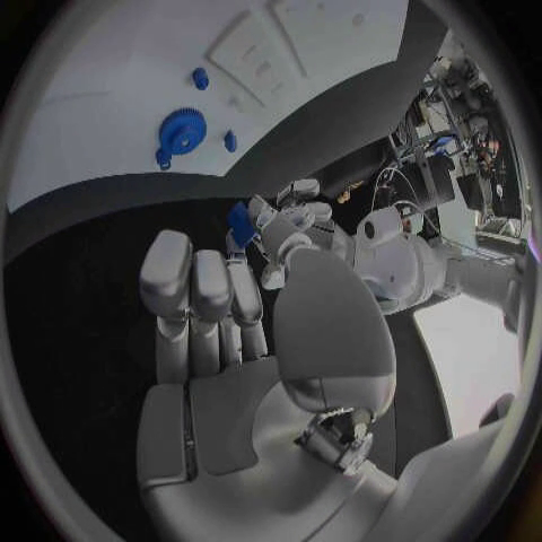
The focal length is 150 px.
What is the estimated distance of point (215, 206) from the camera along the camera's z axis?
755 mm

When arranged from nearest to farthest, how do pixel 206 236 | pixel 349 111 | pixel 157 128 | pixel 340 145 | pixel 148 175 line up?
pixel 157 128
pixel 148 175
pixel 349 111
pixel 340 145
pixel 206 236

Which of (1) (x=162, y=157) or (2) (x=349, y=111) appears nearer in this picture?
(1) (x=162, y=157)

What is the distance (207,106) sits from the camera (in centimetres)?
13.4

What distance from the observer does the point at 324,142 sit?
0.364 metres

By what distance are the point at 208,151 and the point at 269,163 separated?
0.663 feet

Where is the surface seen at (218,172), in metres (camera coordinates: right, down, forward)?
(-0.102, -0.166, 0.288)

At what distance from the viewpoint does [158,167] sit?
177 millimetres

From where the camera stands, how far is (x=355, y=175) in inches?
42.87

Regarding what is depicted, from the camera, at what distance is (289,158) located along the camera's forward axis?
1.279ft

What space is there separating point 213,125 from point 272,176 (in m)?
0.327

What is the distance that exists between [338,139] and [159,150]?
1.482ft

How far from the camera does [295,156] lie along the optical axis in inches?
15.36

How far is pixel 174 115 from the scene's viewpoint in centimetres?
11.7

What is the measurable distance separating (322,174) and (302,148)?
1.074 m

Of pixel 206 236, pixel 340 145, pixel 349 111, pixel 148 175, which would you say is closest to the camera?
pixel 148 175

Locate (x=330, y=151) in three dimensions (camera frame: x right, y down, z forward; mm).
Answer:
(217, -324, 436)

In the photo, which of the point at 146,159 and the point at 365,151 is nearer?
the point at 146,159

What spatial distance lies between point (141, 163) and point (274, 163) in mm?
329

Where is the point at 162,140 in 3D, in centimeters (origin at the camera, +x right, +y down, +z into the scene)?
(-12.4, -12.3, 13.0)

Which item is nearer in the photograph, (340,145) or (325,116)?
(325,116)

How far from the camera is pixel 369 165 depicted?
0.949 meters

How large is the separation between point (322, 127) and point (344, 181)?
1149 millimetres
